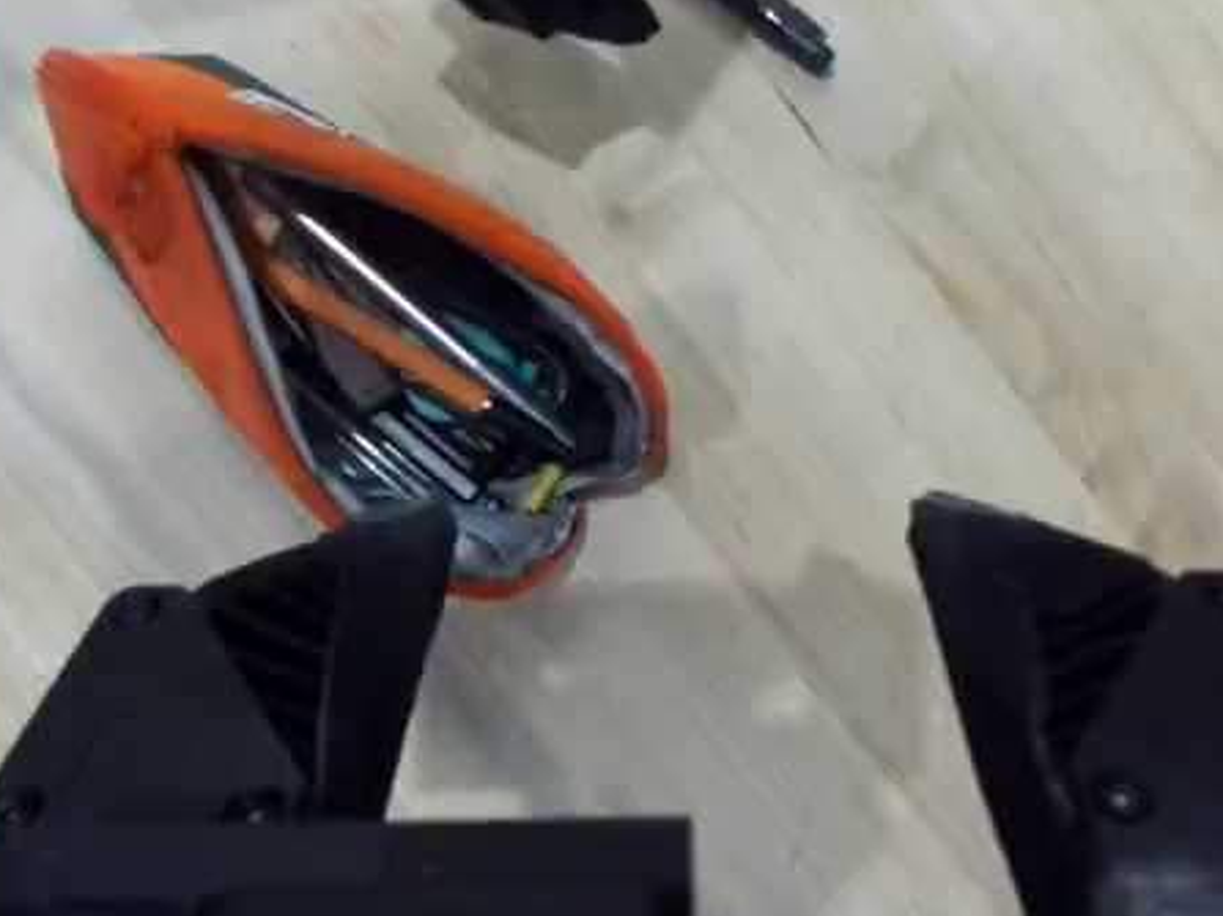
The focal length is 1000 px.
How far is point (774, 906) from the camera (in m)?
0.38
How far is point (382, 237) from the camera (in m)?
0.34
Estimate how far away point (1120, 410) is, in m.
0.41
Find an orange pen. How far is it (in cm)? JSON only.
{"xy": [377, 330], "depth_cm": 33.5}
